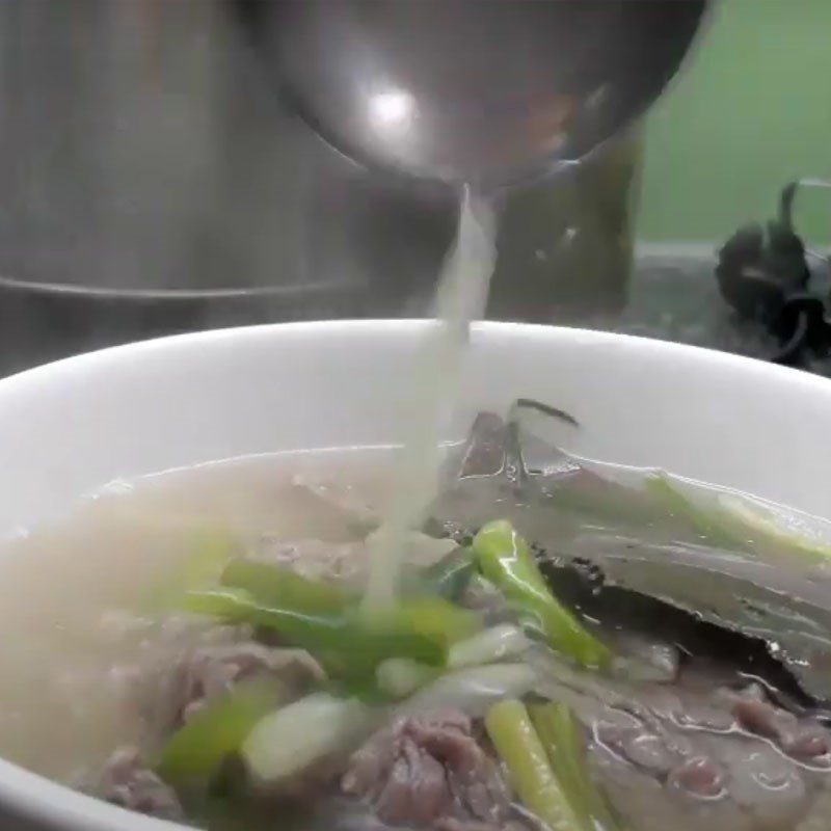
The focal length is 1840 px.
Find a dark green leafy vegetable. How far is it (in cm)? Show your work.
Location: (349, 628)
Opposite edges: (187, 610), (472, 633)
Size in pixels = sqrt((472 - 187)^2 + (633 - 610)^2) = 286 px
True size ≈ 5.5 cm
Depth = focal length * true size / size in pixels = 1840 * 5.5 / 286 = 35.4 cm
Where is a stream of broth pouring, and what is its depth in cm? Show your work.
Location: (435, 389)
Opposite edges: (376, 607), (485, 198)
Size in pixels = sqrt((485 - 376)^2 + (607 - 198)^2) = 423 px
True size ≈ 9.1 cm
Depth = focal length * true size / size in pixels = 1840 * 9.1 / 423 = 39.6 cm
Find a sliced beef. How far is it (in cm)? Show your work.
Location: (345, 556)
Opposite edges: (251, 558), (455, 545)
Size in pixels = sqrt((455 - 251)^2 + (558 - 545)^2) = 204 px
True size ≈ 4.3 cm
Depth = focal length * true size / size in pixels = 1840 * 4.3 / 204 = 38.8 cm
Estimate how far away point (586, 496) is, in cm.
43.3
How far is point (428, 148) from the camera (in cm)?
34.9
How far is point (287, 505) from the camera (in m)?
0.429
